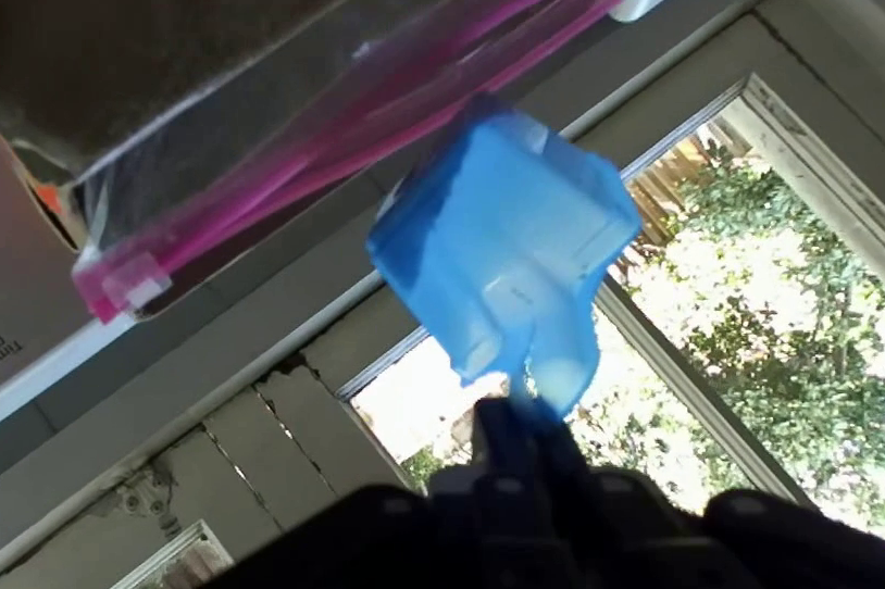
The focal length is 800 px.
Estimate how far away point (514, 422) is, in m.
0.154
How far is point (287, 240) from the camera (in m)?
0.677
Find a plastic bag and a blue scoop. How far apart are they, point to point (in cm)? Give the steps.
Plastic bag: at (372, 128), depth: about 22.6 cm
Blue scoop: at (507, 223), depth: about 15.6 cm
Gap across the image: about 4.7 cm
Depth gap = 22.6 - 15.6 = 7.0 cm
Straight-line distance = sqrt(gap across the image^2 + depth gap^2) = sqrt(4.7^2 + 7.0^2) = 8.4 cm
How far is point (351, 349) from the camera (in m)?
0.657
